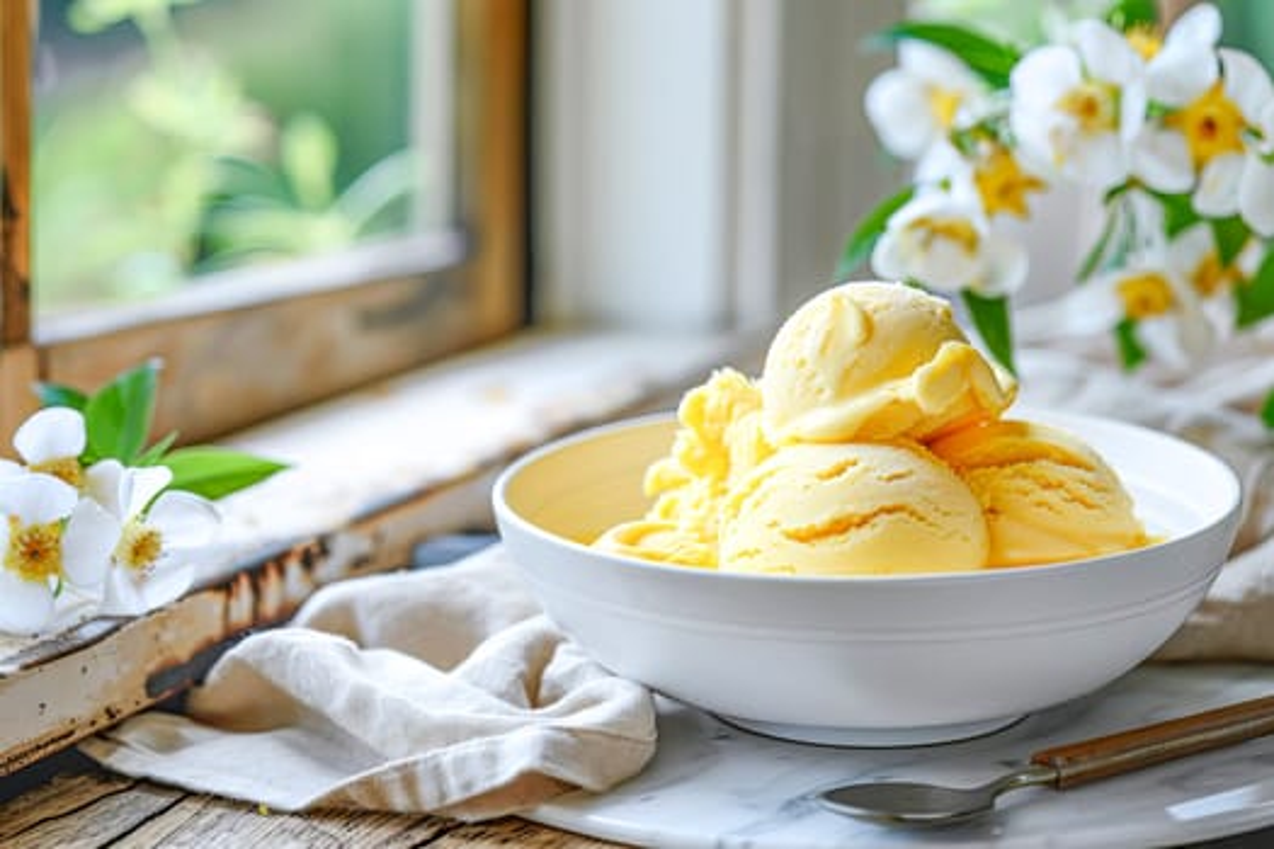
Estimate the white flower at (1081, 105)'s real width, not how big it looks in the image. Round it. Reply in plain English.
Width-wise, the white flower at (1081, 105) comes in at 2 inches.
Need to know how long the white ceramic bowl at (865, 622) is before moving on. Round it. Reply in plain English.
The overall length of the white ceramic bowl at (865, 622) works out to 6 inches.
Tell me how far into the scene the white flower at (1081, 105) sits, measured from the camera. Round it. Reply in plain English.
Measured from the camera, the white flower at (1081, 105) is 37 inches away.
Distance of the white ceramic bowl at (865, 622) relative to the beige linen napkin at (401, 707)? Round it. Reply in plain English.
The actual distance between the beige linen napkin at (401, 707) and the white ceramic bowl at (865, 622) is close to 5 inches.
